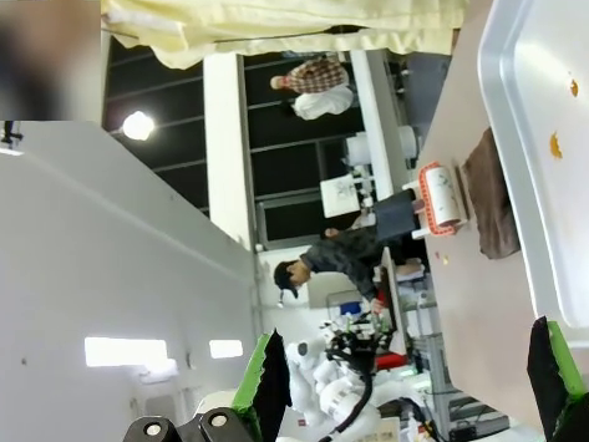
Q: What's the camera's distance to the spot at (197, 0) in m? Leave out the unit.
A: 0.63
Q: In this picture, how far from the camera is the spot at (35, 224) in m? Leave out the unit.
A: 2.15
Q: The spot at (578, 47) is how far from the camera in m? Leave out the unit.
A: 0.31
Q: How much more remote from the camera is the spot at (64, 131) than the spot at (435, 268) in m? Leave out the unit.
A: 1.41
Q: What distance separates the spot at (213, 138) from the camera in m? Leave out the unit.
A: 6.55
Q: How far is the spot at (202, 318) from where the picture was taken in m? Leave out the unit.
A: 4.39
